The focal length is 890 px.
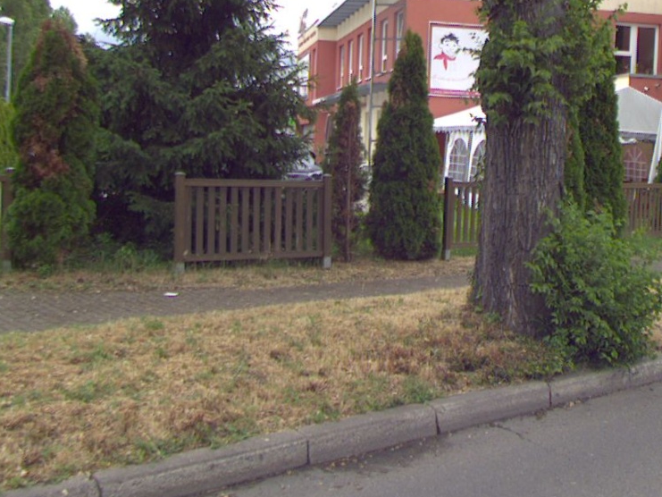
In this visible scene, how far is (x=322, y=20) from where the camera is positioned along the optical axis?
37634 millimetres

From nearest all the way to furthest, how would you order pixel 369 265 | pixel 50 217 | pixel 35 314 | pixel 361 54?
pixel 35 314, pixel 50 217, pixel 369 265, pixel 361 54

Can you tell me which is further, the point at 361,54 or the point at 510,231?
the point at 361,54

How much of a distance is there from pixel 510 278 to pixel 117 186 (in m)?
6.15

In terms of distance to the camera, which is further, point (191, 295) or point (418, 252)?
point (418, 252)

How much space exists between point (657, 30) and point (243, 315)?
24885mm

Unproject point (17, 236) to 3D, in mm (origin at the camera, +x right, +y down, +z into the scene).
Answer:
(-3294, -129, 9528)

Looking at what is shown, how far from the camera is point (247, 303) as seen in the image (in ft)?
27.9

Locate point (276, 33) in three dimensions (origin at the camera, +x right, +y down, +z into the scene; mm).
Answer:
(-803, -3075, 13034)

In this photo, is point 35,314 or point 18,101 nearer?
point 35,314

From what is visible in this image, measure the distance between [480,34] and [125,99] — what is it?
5.51m

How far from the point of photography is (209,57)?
11.0m

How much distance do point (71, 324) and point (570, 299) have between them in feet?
12.3

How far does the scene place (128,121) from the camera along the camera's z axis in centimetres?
1135

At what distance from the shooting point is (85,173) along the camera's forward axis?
384 inches

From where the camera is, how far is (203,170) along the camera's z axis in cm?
1114

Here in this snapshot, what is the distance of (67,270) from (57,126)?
1476 millimetres

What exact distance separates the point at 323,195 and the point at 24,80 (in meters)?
3.66

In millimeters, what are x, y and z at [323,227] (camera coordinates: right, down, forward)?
(-83, -251, 10965)

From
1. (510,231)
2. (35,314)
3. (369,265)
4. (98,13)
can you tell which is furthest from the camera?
(98,13)

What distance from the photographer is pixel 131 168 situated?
35.1 ft

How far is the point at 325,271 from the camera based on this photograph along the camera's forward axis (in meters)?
10.7

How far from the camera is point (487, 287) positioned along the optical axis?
22.2 ft
